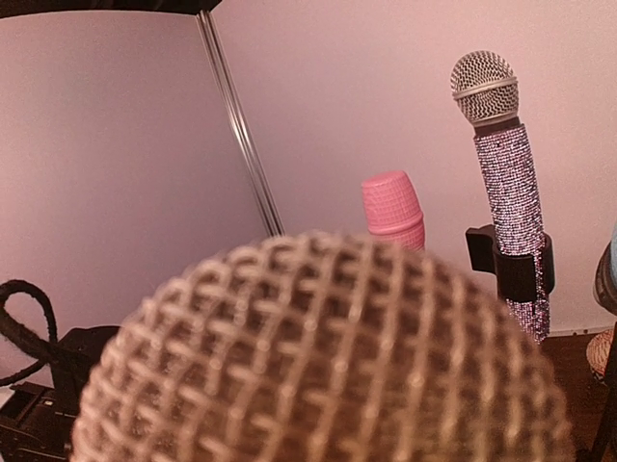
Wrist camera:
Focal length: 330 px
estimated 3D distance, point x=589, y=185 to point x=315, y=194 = 574 millimeters
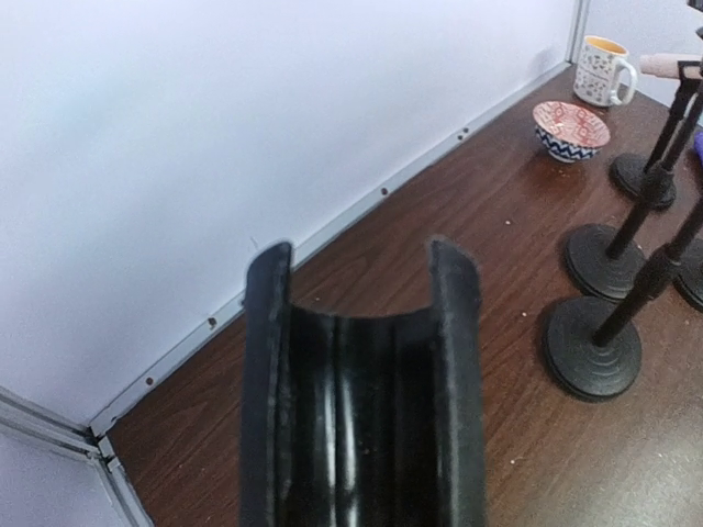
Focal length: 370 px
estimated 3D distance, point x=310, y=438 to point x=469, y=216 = 393 millimeters
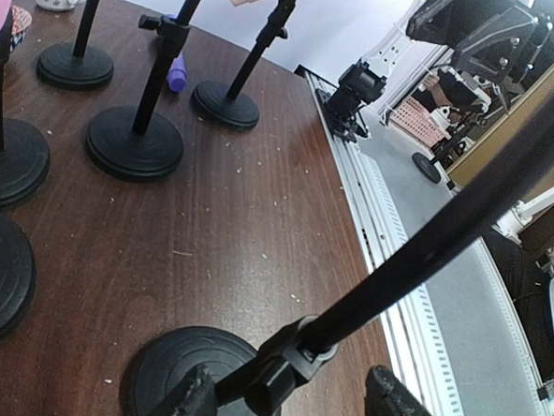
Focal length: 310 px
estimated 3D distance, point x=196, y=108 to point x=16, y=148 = 261 millimeters
